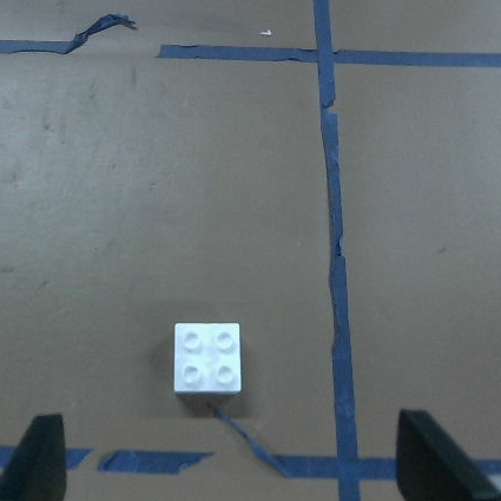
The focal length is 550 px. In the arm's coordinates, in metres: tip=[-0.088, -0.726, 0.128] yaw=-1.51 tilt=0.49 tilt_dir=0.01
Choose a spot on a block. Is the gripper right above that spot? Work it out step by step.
Block: pixel (206, 347)
Where the gripper would land: (208, 433)
Error right in the image ≈ -0.001 m
Error up in the image ≈ 0.039 m
Image right, in the arm's axes = (cos(yaw), sin(yaw)) = (cos(-1.51), sin(-1.51)) = (0.061, -0.998)
Image up, in the arm's axes = (-sin(yaw), cos(yaw)) = (0.998, 0.061)
Move = error right × image right + error up × image up = -0.001 × (0.061, -0.998) + 0.039 × (0.998, 0.061) = (0.039, 0.003) m
New position = tip + move = (-0.088, -0.726) + (0.039, 0.003) = (-0.049, -0.723) m
Length of the move = √(0.039² + 0.003²) = 0.039 m
Lined up (within 0.02 m)? 0.039 ≥ 0.02, so no
